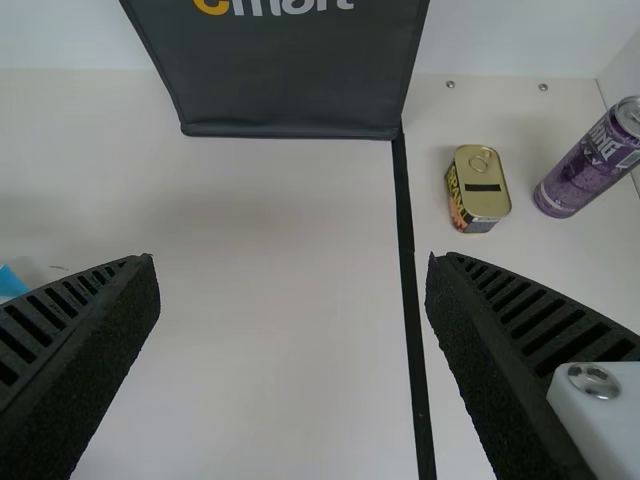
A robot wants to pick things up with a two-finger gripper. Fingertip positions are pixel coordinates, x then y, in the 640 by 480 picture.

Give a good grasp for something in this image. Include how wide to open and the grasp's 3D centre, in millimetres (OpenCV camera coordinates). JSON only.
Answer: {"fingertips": [[438, 197], [510, 218]], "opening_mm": 90, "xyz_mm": [189, -39, 483]}

